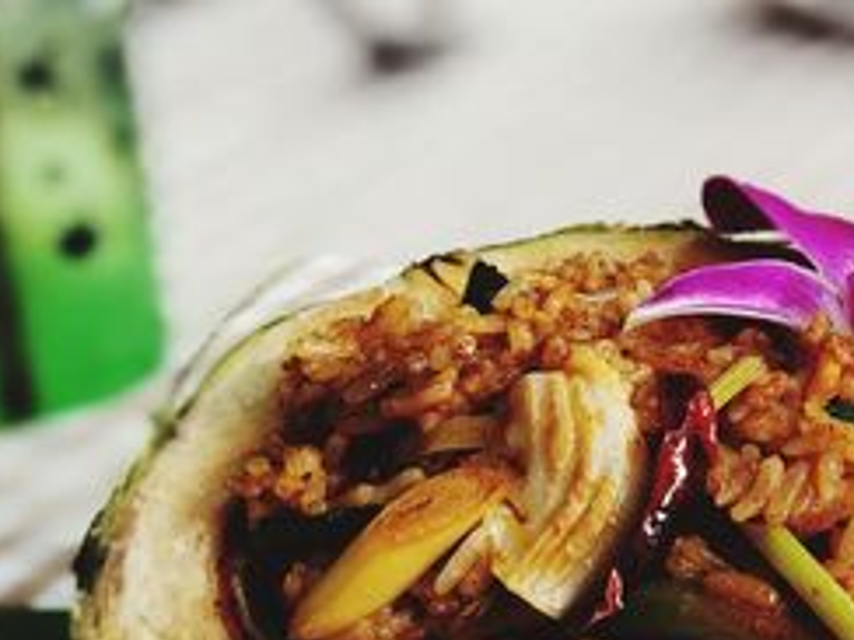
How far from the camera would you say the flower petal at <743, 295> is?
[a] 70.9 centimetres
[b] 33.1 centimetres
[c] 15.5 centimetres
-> b
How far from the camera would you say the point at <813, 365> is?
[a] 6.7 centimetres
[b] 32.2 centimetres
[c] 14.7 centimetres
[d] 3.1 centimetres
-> b
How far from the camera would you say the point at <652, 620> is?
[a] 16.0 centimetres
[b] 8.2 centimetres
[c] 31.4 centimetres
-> c
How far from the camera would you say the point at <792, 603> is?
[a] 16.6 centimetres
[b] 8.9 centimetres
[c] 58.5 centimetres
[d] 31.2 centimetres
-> d
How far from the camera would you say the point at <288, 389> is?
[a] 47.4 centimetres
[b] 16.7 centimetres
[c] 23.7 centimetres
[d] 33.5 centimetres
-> d
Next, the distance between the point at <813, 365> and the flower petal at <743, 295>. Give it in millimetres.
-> 14 millimetres
